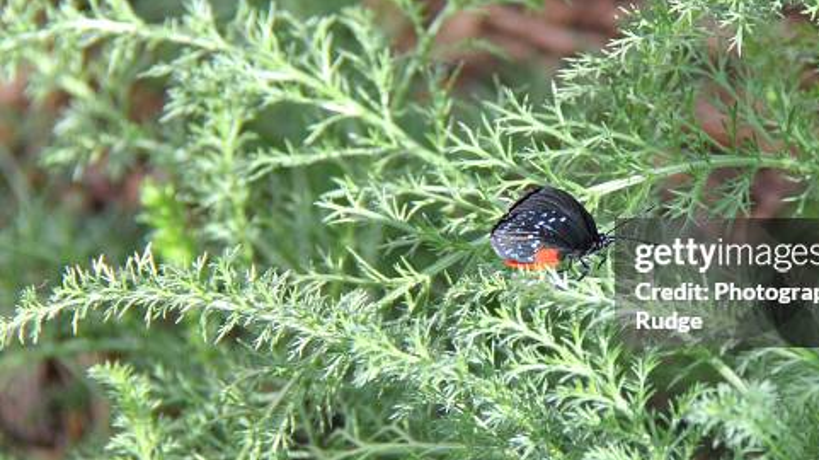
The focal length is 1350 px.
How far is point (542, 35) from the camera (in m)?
2.277
